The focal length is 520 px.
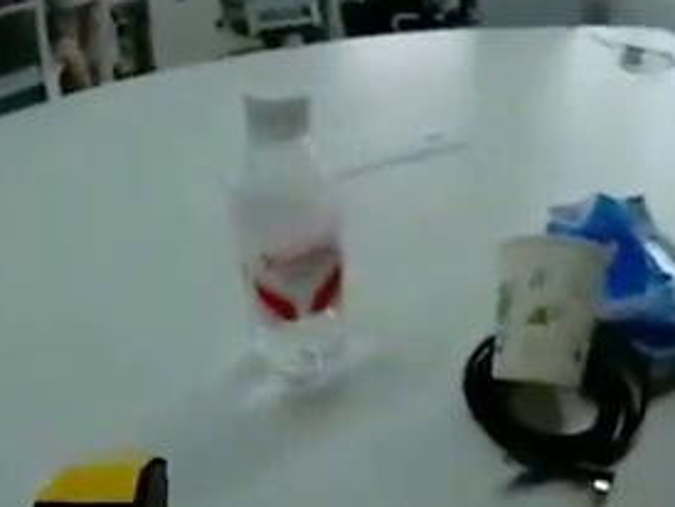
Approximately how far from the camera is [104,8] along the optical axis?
2.212m

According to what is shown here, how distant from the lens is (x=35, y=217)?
0.508m

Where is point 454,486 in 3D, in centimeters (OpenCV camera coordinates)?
(5.9, 12.4, 25.4)

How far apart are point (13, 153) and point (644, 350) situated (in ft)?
2.665

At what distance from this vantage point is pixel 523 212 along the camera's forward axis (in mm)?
481

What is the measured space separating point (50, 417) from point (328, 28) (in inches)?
124.58

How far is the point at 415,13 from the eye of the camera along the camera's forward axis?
250.4cm

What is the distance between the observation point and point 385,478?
261 mm

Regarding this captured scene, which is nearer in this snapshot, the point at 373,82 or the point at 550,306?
the point at 550,306

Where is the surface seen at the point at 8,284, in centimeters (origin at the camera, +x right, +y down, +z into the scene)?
(-30.6, 2.9, 41.3)

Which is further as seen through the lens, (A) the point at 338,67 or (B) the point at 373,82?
(A) the point at 338,67

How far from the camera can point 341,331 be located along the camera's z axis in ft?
1.001

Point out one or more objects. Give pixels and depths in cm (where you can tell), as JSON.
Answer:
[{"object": "water bottle", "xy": [284, 249]}, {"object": "white tabletop", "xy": [75, 274], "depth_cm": 42.2}, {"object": "paper cup", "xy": [545, 316], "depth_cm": 26.4}, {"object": "blue packet", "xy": [646, 289], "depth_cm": 30.6}, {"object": "coiled black cable", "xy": [555, 402]}]

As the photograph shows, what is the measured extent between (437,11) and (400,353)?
8.652 ft

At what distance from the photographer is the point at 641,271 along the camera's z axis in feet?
1.068

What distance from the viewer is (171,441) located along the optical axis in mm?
285

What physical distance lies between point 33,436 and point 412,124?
56.9 centimetres
